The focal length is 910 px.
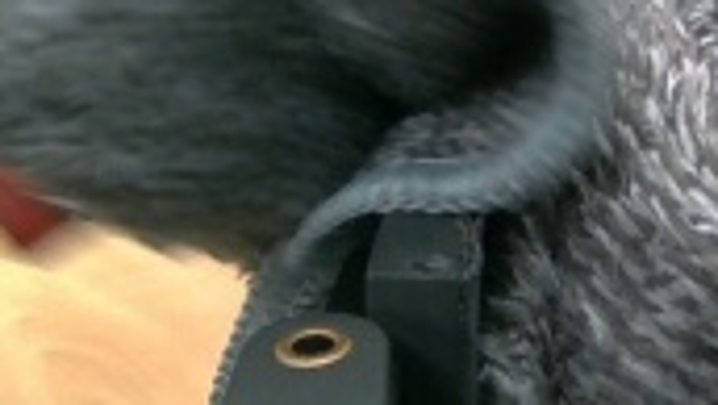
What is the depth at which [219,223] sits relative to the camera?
10.6 cm

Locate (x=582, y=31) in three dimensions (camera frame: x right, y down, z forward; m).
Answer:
(0.021, -0.016, 0.081)

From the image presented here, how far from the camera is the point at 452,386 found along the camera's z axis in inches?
3.00

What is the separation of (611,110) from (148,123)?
0.158ft

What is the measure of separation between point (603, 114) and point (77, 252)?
1.205 ft

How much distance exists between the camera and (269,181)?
10.2 cm

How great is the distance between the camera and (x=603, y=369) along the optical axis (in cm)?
7.8

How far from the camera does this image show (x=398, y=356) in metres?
0.08

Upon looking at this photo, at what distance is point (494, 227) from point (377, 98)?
0.067 ft

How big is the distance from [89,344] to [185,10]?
0.957 feet

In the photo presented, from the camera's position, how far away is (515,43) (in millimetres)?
86

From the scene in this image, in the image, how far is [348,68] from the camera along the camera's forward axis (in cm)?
9.4

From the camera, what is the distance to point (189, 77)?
98 millimetres

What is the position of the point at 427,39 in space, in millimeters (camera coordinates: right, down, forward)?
(7, -16, 88)

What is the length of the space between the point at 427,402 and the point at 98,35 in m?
0.05

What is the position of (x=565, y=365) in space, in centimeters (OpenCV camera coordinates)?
(1.9, 1.5, 8.1)

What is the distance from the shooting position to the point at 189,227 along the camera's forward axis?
107mm
